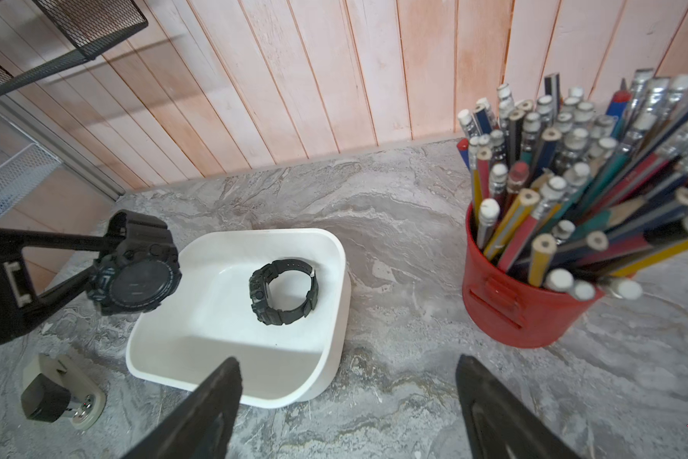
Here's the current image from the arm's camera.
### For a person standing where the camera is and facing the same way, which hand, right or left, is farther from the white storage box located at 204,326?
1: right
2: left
1

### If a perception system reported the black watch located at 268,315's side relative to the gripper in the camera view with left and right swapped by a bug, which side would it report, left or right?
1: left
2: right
2

